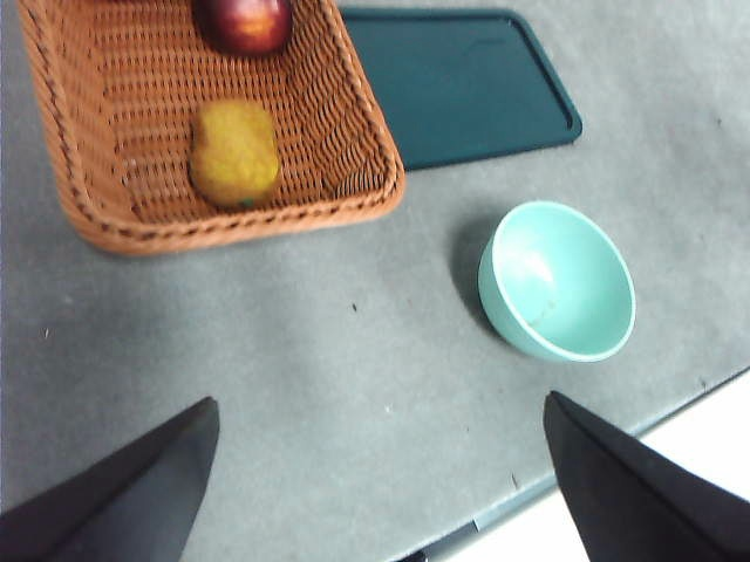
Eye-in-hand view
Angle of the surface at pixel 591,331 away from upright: 27°
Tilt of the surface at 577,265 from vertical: 14°
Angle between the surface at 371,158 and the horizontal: 66°
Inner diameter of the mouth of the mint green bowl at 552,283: 0.114 m
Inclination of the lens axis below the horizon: 59°
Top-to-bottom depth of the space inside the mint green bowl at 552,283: 0.054 m
